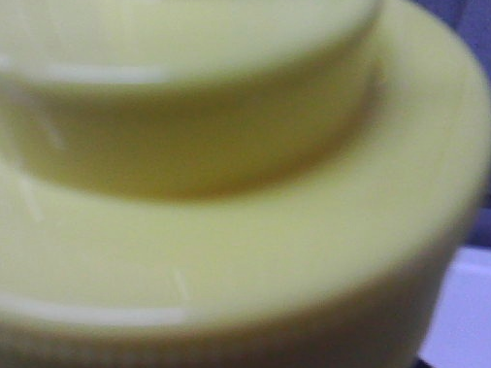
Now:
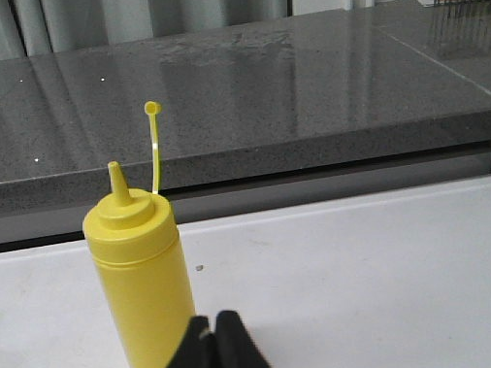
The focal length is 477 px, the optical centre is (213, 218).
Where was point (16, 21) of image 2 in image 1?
out of view
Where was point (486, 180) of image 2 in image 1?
out of view
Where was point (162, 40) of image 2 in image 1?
out of view
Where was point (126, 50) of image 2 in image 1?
out of view
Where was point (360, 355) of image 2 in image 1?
out of view
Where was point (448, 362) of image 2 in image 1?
out of view
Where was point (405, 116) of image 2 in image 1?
out of view
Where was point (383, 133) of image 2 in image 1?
out of view
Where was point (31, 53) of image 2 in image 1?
out of view
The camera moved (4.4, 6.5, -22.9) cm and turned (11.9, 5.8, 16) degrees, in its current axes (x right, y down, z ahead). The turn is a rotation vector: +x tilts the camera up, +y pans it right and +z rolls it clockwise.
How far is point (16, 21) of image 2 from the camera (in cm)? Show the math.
In image 1: out of view, so can't triangulate
Depth by eye ~ 105.8 cm
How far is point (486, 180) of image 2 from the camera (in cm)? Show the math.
In image 1: out of view, so can't triangulate
Depth by eye ~ 59.1 cm
